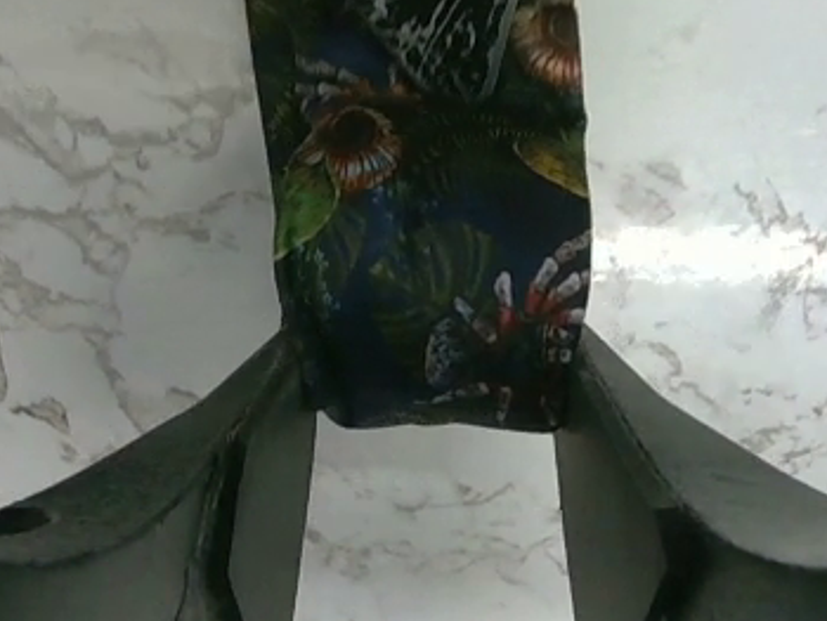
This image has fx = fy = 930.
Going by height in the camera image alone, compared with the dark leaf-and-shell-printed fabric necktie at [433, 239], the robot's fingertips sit lower.
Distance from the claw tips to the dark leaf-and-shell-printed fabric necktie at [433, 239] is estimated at 2.8 centimeters.
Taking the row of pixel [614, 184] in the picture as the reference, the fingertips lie below it.
